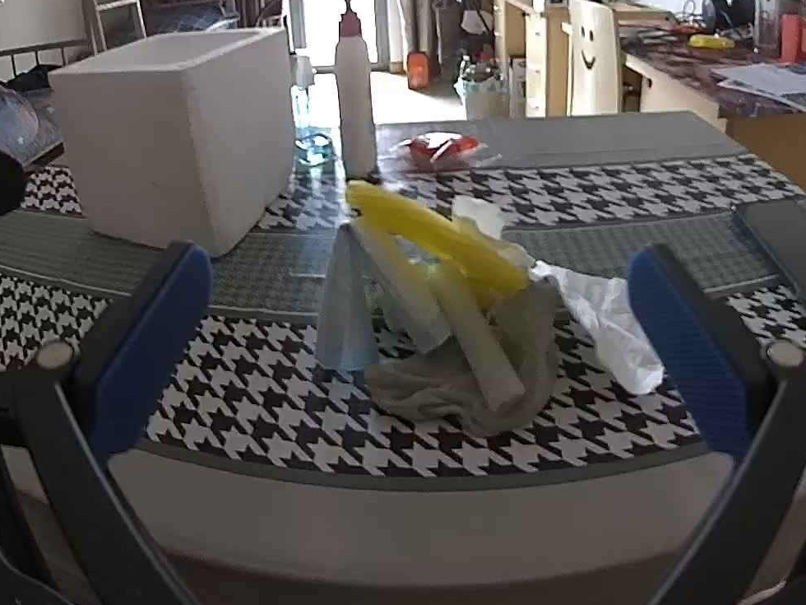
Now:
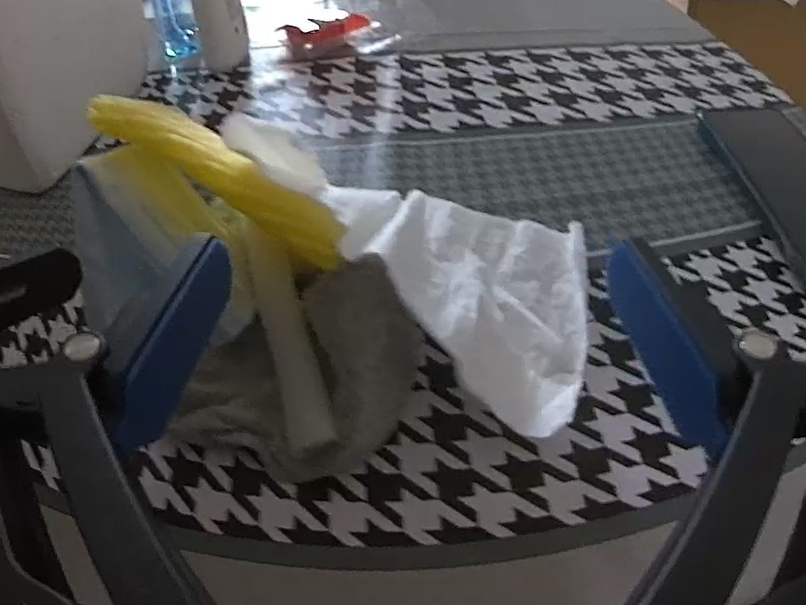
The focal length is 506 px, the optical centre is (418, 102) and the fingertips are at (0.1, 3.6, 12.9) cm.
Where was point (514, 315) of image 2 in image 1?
[616, 333]
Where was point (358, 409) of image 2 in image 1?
[538, 374]
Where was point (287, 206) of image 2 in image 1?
[496, 250]
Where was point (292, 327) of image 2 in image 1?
[483, 333]
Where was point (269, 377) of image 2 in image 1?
[464, 371]
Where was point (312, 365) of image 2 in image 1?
[501, 354]
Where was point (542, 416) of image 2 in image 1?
[642, 386]
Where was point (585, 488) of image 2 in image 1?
[674, 427]
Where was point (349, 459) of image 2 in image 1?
[525, 415]
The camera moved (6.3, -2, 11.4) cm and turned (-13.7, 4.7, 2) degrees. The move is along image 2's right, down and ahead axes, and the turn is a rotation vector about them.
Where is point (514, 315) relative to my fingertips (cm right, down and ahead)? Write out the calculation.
Same point in image 1: (616, 333)
Lens distortion: too large to triangulate
Depth by eye ≈ 19.8 cm
Right of the camera ≈ 4.0 cm
Down from the camera ≈ 9.1 cm
From the fingertips = (right, down, depth) − fingertips = (4.0, 9.1, 19.8) − (0.1, 3.6, 12.9) = (3.9, 5.5, 6.9) cm
Between the fingers? no
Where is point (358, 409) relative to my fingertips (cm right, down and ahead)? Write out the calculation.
Same point in image 1: (538, 374)
Lens distortion: large, but it mostly cancels out here
Corrected for the turn = (538, 374) rotated by (13.7, -4.7, -2) degrees = (493, 227)
Disparity in y = 227 − 409 = -182 px
Pixels from centre = 227 − 102 = 125 px
Depth = (focal length × move down − pixels from centre × move ahead) / disparity = (506 × (-2) − 125 × 11.4) / (-182) = (-1012 − 1425) / (-182) = -2437 / (-182) = 13.4 cm
Right of the camera ≈ -1.8 cm
Down from the camera ≈ 9.4 cm
From the fingertips = (right, down, depth) − fingertips = (-1.8, 9.4, 13.4) − (0.1, 3.6, 12.9) = (-1.9, 5.8, 0.5) cm
Between the fingers? no
